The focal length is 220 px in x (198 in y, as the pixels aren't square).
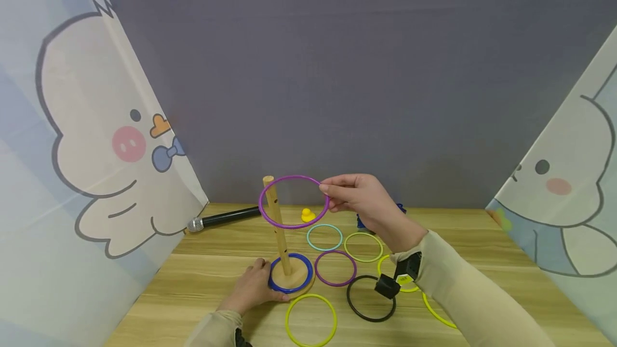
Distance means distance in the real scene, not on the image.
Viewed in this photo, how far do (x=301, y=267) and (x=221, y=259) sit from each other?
0.757 ft

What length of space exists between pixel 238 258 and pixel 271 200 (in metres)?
0.317

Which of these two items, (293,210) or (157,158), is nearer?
(157,158)

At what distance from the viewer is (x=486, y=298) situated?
0.265 m

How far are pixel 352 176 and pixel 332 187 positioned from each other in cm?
4.1

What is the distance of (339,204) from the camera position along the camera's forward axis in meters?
0.357

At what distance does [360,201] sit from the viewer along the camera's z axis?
0.313 m

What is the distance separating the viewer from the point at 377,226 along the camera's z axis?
0.302m

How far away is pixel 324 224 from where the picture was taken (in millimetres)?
716

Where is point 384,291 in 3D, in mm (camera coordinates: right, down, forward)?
(101, 177, 294)

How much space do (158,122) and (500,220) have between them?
3.441 feet

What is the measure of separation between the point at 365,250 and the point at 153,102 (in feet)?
2.311

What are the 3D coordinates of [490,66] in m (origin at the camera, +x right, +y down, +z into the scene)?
(1.220, -0.805, 1.472)

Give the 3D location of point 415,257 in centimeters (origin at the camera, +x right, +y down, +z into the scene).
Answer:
(13.5, 12.0, 27.9)

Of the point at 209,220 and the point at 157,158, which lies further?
the point at 209,220

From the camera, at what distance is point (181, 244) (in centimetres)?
65.8

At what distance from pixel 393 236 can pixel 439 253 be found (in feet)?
0.185

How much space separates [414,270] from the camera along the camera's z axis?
0.277 metres

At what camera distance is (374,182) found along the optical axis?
13.05 inches

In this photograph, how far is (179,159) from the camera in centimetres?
65.9
